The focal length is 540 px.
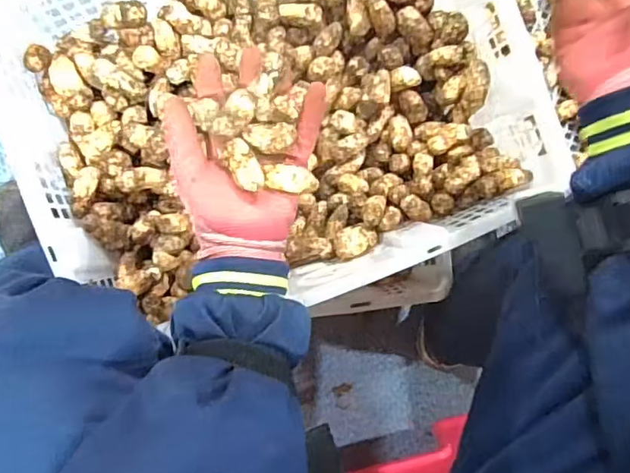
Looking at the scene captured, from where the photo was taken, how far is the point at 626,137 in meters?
0.342

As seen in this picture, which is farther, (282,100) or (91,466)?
(282,100)

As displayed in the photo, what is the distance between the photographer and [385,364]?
0.824 meters

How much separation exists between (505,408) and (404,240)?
0.179 m

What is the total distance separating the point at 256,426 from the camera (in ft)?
1.028

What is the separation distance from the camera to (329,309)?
645mm

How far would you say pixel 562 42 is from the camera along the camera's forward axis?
1.312 ft

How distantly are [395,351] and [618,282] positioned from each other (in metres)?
0.521

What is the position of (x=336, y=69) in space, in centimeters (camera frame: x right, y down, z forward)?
(2.4, -18.8, 61.3)

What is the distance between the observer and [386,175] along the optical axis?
609 mm

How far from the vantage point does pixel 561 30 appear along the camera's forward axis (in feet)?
1.309

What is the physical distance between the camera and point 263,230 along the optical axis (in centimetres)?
39.7

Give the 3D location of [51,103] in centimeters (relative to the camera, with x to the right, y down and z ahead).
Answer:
(-26.4, -13.3, 53.8)

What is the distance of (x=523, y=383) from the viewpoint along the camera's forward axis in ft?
1.442

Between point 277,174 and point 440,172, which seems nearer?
point 277,174

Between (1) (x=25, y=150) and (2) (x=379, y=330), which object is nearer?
(1) (x=25, y=150)

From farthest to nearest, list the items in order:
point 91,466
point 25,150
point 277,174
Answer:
1. point 25,150
2. point 277,174
3. point 91,466

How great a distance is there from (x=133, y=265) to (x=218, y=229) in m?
0.204

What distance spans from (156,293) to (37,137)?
18.3 cm

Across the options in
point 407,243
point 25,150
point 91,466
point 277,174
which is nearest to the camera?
point 91,466

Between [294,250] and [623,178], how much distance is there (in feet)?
1.129

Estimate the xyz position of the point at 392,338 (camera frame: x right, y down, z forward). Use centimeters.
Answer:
(11.6, 15.5, 82.5)

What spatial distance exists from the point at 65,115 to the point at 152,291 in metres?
0.196
